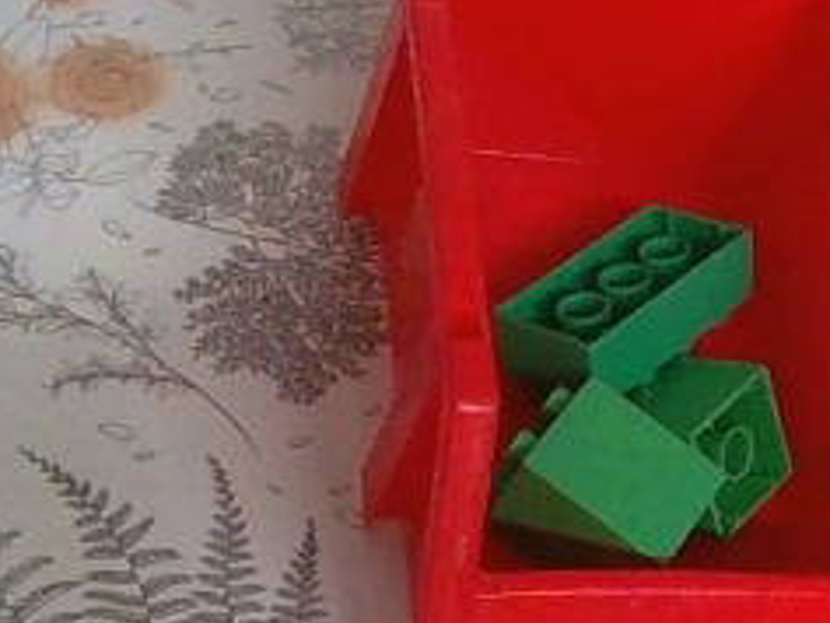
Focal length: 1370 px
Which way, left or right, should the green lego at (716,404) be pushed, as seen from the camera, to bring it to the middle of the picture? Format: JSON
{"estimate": "left"}

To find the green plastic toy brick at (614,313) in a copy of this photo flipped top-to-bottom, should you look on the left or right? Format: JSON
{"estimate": "right"}

